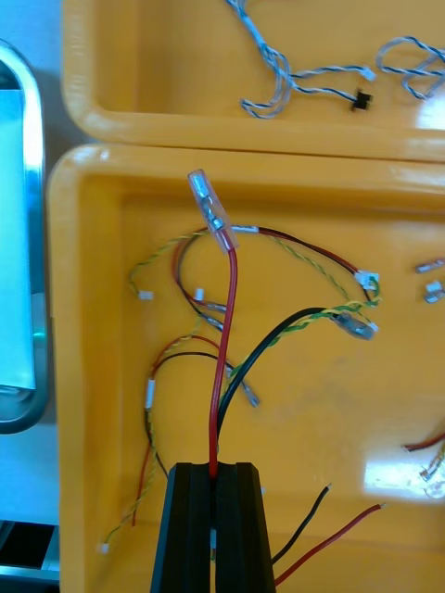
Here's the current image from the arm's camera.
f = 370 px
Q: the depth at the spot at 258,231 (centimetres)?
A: 25.0 cm
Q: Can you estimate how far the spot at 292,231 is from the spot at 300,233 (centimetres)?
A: 0.6 cm
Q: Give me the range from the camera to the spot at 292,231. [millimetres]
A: 251 mm
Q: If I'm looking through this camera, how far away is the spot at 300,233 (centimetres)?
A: 25.1 cm
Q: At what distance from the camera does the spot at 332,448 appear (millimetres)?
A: 284 mm
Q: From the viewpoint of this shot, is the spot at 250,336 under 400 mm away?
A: yep
